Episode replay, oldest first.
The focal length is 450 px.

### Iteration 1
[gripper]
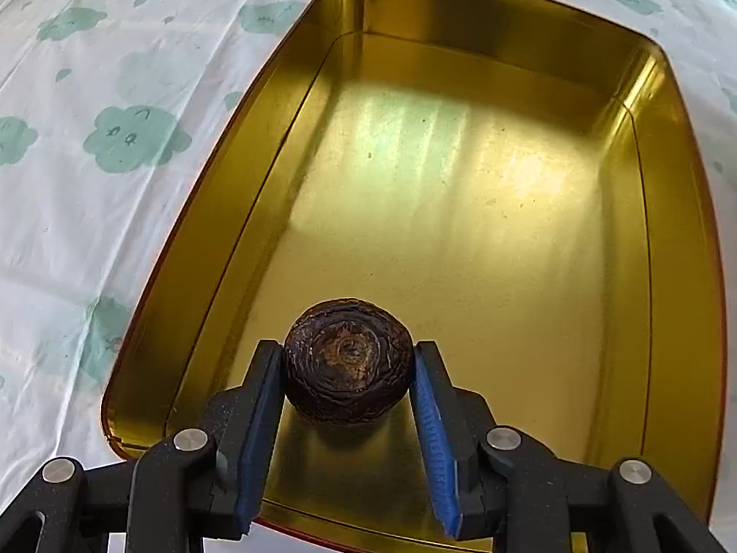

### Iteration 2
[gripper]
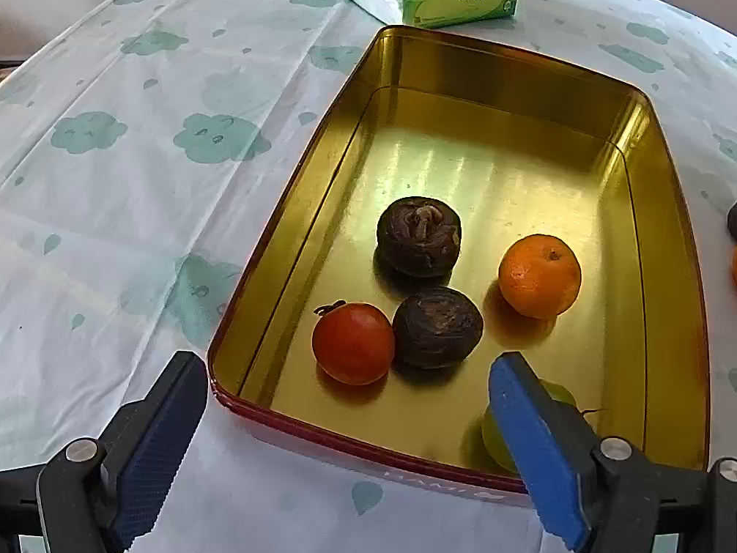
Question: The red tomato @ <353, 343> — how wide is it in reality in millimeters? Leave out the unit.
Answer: 31

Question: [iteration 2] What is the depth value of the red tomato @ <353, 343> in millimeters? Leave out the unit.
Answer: 162

